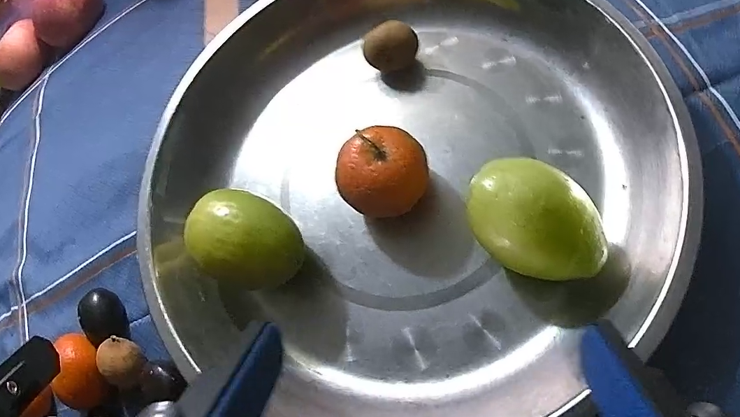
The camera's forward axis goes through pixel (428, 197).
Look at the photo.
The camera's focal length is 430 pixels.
I need the 3D location of the small dark plum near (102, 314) in the camera's coordinate frame (x right, y forward, z up). What is it in inches? Answer: (-6.3, 6.4, -2.0)
